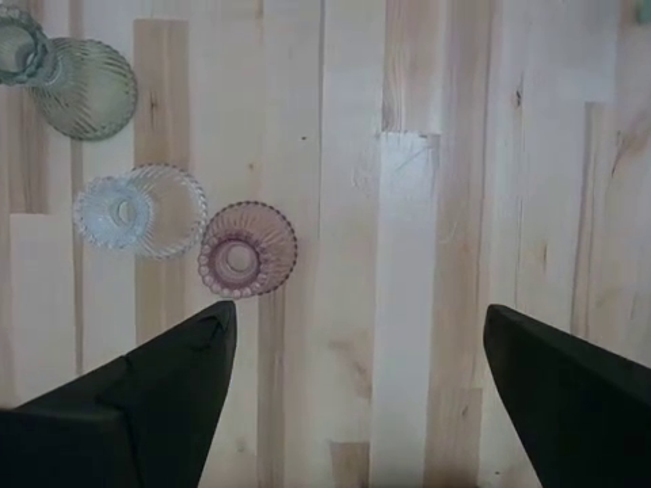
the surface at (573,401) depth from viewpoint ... 7 cm
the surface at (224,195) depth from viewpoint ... 32 cm
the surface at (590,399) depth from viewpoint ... 7 cm
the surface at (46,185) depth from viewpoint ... 31 cm
